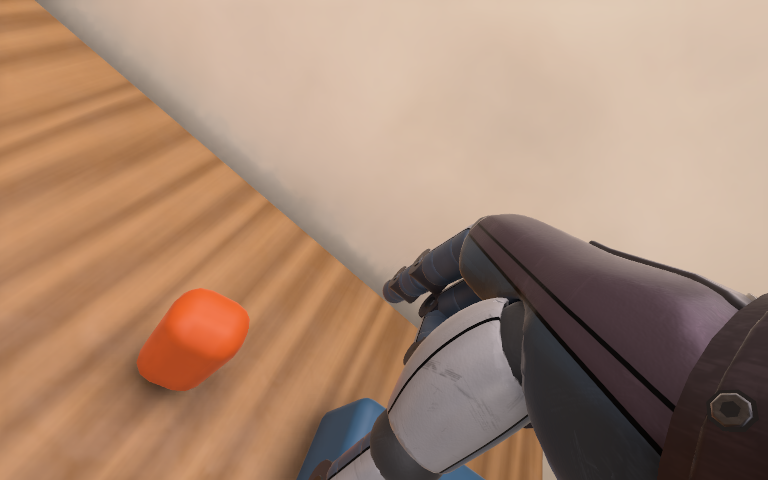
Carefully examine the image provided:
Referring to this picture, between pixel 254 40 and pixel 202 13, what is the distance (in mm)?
71

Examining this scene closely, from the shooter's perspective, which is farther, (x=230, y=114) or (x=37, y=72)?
(x=230, y=114)

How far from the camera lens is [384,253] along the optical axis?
60.8 cm

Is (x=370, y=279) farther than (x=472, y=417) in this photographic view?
Yes

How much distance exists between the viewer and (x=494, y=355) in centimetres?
7.2

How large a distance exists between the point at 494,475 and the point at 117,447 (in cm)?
47.3

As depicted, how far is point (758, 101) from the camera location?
13.92 inches

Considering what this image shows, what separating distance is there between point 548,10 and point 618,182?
19.9 centimetres

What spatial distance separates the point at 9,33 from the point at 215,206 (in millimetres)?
282

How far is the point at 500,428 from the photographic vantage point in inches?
2.91

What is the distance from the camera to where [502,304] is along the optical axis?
7.9 cm

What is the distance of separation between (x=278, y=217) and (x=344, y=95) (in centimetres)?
18.7

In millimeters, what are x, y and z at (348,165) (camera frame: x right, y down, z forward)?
(-49, -102, 533)

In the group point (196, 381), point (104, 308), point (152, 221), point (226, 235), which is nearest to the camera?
point (196, 381)

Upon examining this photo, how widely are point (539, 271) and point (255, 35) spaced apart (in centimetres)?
50.0

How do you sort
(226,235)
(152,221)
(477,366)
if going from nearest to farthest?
1. (477,366)
2. (152,221)
3. (226,235)

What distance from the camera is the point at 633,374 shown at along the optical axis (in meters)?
0.051

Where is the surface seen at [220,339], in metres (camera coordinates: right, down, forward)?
(-0.119, 0.072, 0.281)

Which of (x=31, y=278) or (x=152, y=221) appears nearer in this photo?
(x=31, y=278)

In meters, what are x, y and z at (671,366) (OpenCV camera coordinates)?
(0.036, 0.016, 0.049)

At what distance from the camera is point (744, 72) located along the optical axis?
34.5 centimetres

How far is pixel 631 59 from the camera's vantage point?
1.197ft

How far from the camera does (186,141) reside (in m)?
0.505
